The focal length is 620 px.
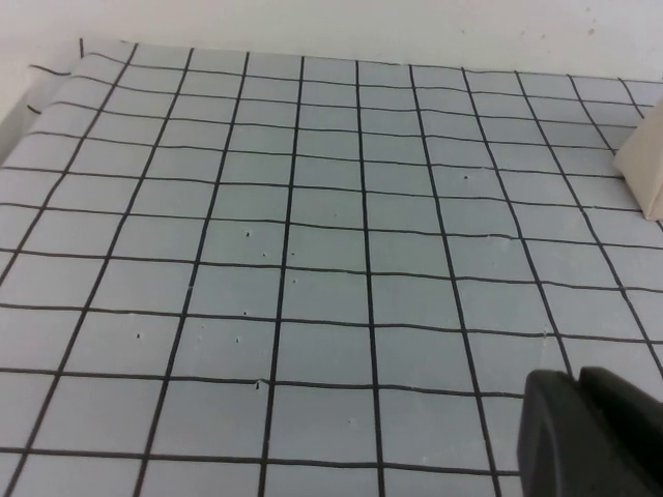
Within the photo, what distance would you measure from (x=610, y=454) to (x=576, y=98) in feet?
1.78

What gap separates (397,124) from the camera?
509 mm

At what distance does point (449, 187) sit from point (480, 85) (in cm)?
17.2

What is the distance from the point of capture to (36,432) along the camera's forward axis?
27.6cm

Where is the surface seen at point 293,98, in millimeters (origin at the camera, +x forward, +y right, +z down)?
(528, -29, -133)

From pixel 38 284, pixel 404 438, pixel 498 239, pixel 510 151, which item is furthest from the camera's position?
pixel 510 151

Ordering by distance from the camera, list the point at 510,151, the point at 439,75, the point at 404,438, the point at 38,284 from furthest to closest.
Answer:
the point at 439,75, the point at 510,151, the point at 38,284, the point at 404,438

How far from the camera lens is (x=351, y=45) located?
57.9cm

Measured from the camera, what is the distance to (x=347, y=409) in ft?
0.98

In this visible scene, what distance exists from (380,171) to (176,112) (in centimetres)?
17.1

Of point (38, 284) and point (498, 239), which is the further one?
point (498, 239)

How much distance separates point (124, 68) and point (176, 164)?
0.509ft

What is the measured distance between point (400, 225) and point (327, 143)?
10.8 cm

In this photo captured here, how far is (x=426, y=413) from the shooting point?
0.30 m

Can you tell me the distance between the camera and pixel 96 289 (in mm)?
343

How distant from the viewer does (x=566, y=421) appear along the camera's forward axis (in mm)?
90

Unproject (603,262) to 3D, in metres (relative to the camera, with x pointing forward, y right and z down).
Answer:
(0.397, 0.174, 0.004)

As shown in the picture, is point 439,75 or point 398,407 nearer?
point 398,407

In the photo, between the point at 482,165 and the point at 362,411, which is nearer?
the point at 362,411

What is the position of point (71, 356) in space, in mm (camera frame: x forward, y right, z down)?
(308, -125, 49)

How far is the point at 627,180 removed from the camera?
0.46 m

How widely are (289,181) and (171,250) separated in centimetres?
10.4

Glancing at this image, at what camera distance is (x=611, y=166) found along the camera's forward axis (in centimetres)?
48.3
